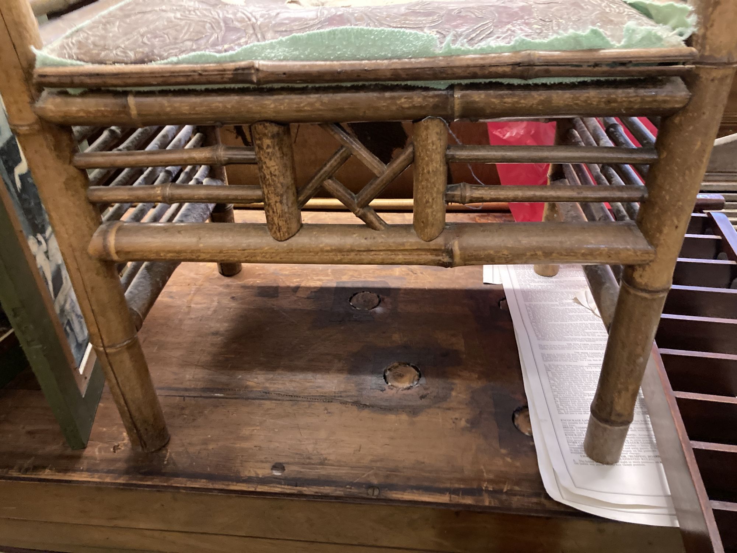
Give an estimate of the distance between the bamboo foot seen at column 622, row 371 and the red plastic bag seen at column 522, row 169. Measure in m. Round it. It's about 0.42 m.
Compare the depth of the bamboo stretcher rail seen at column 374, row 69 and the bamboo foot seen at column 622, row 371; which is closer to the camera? The bamboo stretcher rail is nearer the lens.
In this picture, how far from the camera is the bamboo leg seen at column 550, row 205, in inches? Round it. Estimated at 30 in.
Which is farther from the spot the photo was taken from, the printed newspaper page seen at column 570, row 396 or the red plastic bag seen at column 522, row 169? The red plastic bag is further.
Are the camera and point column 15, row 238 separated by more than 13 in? Yes.
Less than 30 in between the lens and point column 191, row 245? Yes.
